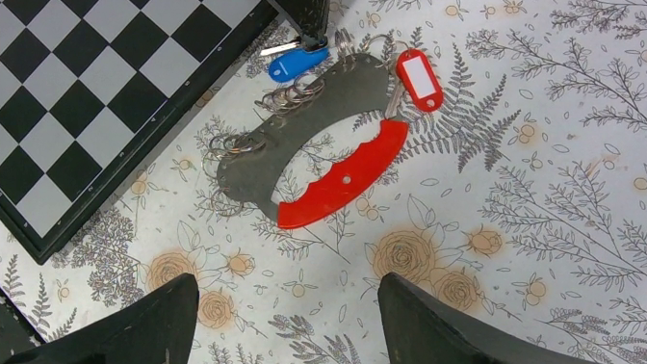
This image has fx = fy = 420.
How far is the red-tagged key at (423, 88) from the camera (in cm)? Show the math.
Actual span ≈ 4.9 cm
Edges: (404, 51), (434, 110)
Span in the image = √((434 - 404)² + (110 - 51)²) = 66 px
Distance = focal length · actual span / span in the image = 420 · 4.9 / 66 = 31.2 cm
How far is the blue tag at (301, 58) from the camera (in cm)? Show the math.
Actual span ≈ 4.8 cm
Edges: (269, 75), (326, 47)
Span in the image = √((326 - 269)² + (75 - 47)²) = 64 px
Distance = focal length · actual span / span in the image = 420 · 4.8 / 64 = 31.5 cm
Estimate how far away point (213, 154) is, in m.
0.324
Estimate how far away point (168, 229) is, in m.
0.322
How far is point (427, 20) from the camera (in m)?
0.310
